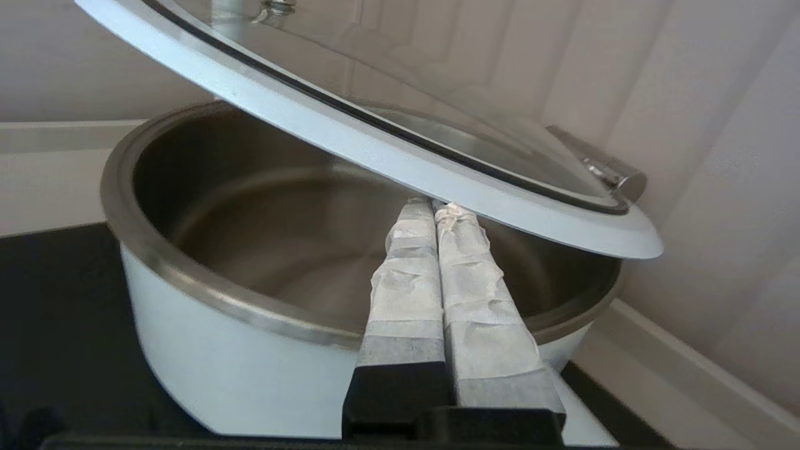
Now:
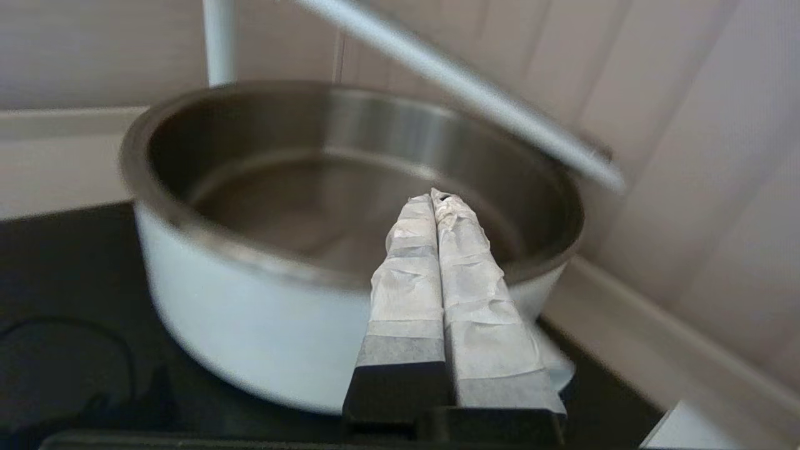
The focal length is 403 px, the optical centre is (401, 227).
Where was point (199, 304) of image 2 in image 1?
[179, 353]
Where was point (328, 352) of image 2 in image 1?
[326, 417]
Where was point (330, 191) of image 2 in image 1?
[336, 214]
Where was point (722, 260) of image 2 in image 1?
[771, 302]
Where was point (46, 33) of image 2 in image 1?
[46, 44]
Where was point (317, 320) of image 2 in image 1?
[313, 382]
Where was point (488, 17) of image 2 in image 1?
[506, 32]
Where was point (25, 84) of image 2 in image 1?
[23, 95]
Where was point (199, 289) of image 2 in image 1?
[178, 336]
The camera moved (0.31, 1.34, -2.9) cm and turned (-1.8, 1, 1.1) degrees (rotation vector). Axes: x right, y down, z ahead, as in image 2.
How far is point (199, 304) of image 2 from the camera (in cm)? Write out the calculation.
In image 1: (179, 353)
Lens distortion: small
Without the rotation = (179, 353) rotated by (1.8, -1, -1.1) degrees = (174, 345)
Disparity in y = 345 - 304 = 41 px
Pixels from centre = 345 - 227 = 118 px
Depth = (focal length * move down - pixels from centre * move ahead) / disparity = (403 * 1.34 - 118 * (-2.9)) / 41 = (540.02 - (-342.2)) / 41 = 882.22 / 41 = 21.5 cm
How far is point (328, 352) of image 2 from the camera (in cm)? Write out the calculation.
In image 1: (326, 417)
Lens distortion: small
Without the rotation = (326, 417) rotated by (1.8, -1, -1.1) degrees = (323, 404)
Disparity in y = 404 - 352 = 52 px
Pixels from centre = 404 - 227 = 177 px
Depth = (focal length * move down - pixels from centre * move ahead) / disparity = (403 * 1.34 - 177 * (-2.9)) / 52 = (540.02 - (-513.3)) / 52 = 1053.32 / 52 = 20.3 cm
